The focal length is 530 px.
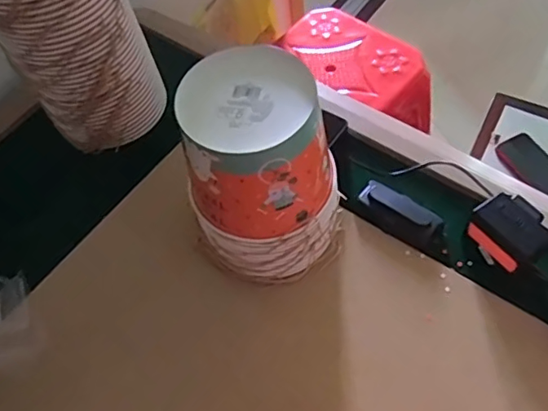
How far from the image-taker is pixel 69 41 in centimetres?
60.5

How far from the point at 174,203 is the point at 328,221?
0.192 m

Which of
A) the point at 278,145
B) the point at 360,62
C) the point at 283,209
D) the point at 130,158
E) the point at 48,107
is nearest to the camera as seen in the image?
the point at 278,145

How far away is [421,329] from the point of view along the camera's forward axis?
0.585 meters

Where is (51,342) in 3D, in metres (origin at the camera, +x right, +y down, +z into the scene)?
(-0.250, 0.154, 0.596)

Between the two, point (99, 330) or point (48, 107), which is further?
point (48, 107)

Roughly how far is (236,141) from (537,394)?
1.297 ft

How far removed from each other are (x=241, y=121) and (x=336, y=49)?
2.076ft

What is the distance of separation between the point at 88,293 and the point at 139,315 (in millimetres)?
65

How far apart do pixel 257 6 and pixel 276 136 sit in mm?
851

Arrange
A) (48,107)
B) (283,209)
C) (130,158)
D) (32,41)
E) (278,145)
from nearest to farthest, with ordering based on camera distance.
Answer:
(278,145)
(283,209)
(32,41)
(48,107)
(130,158)

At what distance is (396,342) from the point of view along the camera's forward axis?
58.4 cm

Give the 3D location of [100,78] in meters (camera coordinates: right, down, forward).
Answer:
(-0.217, -0.159, 0.662)

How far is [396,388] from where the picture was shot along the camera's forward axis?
56.4cm

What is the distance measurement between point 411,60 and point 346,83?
0.434 ft

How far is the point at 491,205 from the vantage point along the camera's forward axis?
577 millimetres

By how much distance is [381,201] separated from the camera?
0.642m

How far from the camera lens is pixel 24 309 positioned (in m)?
0.614

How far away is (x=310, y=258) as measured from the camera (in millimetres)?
588

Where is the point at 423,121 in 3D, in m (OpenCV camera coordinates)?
(0.298, -0.166, 1.052)

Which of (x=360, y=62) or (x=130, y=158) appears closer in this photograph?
(x=130, y=158)

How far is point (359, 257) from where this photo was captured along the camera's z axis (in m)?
0.630

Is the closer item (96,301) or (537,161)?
(96,301)
